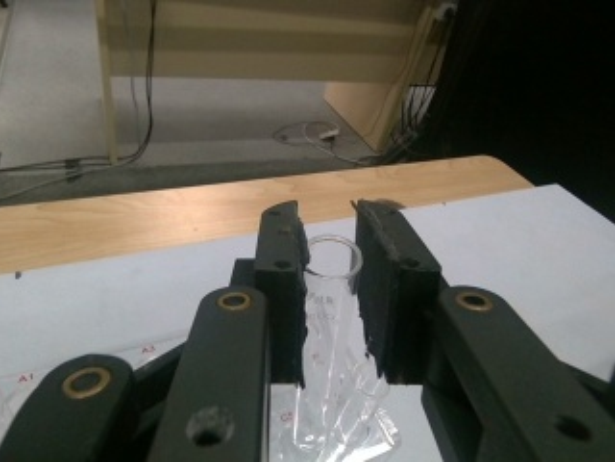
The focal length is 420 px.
Query: Report the depth value at point (287, 101). Round it. Say it as you would aloud.
Result: Two hundred twenty-three centimetres
Query: What depth does the camera see point (33, 27) at? Round it. Say it as you would aloud.
Result: Two hundred thirty-three centimetres
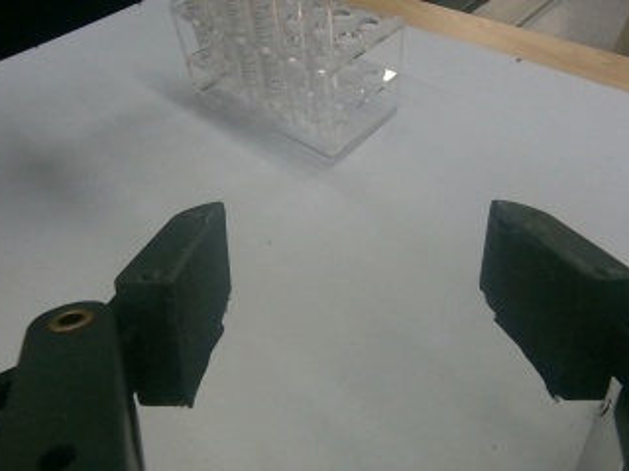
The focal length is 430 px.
Query: Report the depth value at point (170, 167). Round it. Say it as you would aloud.
Result: Thirty-one centimetres
Query: What depth does the camera see point (333, 301) at? Round it. Say it as you would aloud.
Result: Twenty-three centimetres
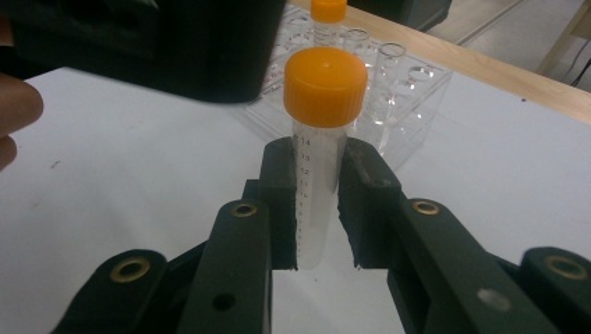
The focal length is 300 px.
Query: Report the depth value at point (53, 240). Round it. Say it as you would aloud.
Result: Twenty-one centimetres
Query: What depth does the camera see point (48, 260) at? Round it. Say it as you would aloud.
Result: Twenty centimetres
